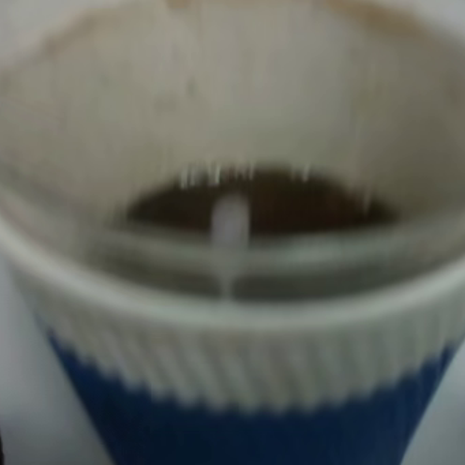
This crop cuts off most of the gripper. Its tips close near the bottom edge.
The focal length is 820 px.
Input: Calculate the gripper-frame translation, excluding approach, that aligns the gripper with the cup at x=254, y=381.
1: 0.01 m to the left, then 0.02 m up 2: 0.01 m to the left, then 0.02 m down
Output: 1
